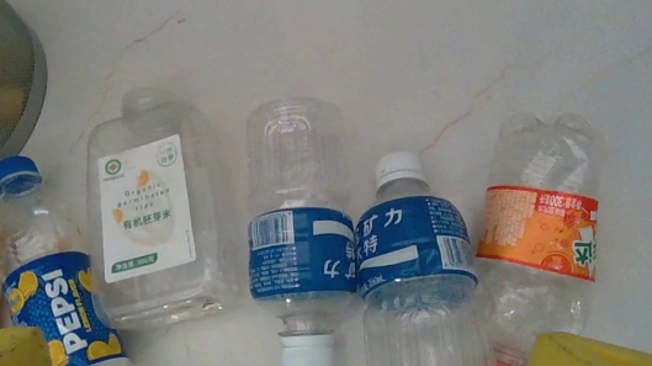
Q: How far is the orange-banded bottle seen at x=539, y=230 from me, looking through this camera (centimeters)? No need to be exact.
A: 25 centimetres
Q: Tell me how far the end effector's fingertips are from the Pepsi bottle seen at x=55, y=305. (Unit: centimeters) No need to be exact.
A: 24 centimetres
Q: How far is the square bottle seen at x=148, y=212 from the end of the gripper fingers (centimeters)? No need to be exact.
A: 23 centimetres
Q: I'm aiming for the orange-banded bottle seen at x=539, y=230: left or right from here?
A: right
